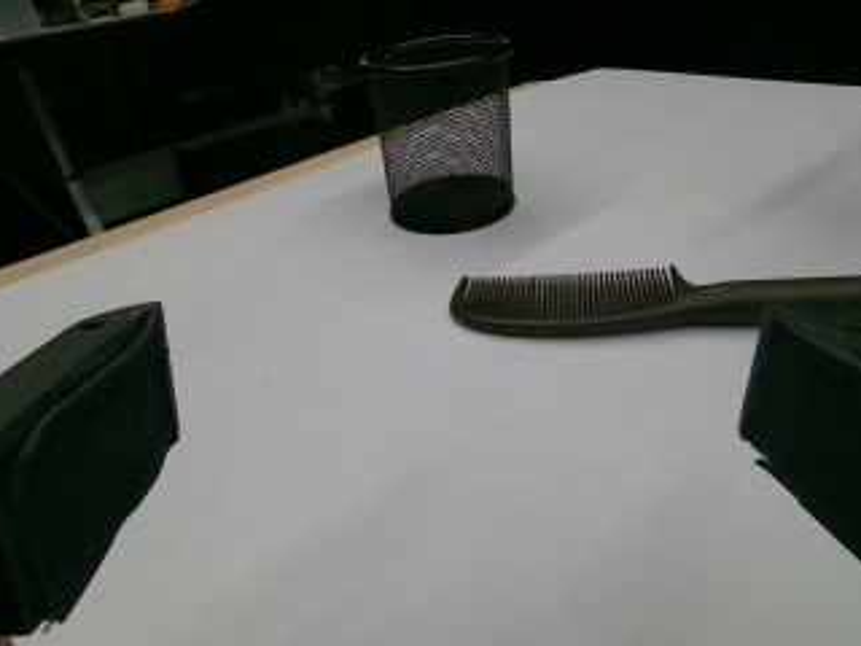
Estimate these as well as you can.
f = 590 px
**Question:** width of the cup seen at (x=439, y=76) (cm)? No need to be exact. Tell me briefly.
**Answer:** About 8 centimetres across.

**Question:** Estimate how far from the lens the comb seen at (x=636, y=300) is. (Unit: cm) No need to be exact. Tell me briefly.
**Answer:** Approximately 27 centimetres.

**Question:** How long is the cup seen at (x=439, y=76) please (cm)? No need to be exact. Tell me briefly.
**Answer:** around 12 centimetres

